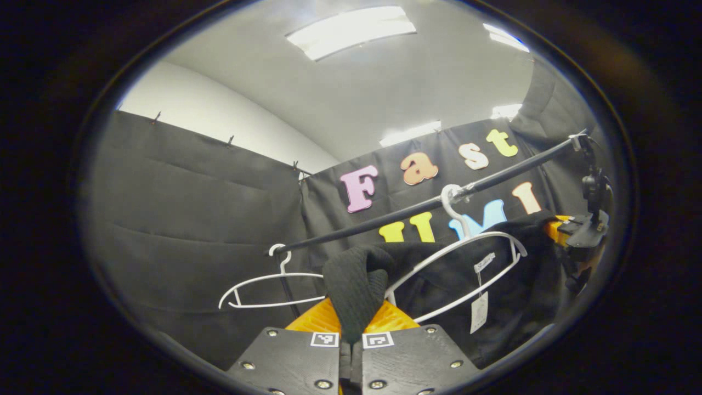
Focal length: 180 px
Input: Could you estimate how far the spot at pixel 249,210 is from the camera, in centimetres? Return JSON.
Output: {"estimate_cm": 95.5}
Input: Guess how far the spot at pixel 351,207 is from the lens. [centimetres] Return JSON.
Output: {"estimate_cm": 127.0}
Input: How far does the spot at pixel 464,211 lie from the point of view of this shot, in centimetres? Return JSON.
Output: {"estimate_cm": 91.3}
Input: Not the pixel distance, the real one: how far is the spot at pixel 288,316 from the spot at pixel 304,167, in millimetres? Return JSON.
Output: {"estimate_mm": 1546}
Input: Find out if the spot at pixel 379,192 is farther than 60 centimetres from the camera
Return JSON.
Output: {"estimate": true}
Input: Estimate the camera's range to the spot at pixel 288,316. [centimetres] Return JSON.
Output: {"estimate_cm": 75.1}
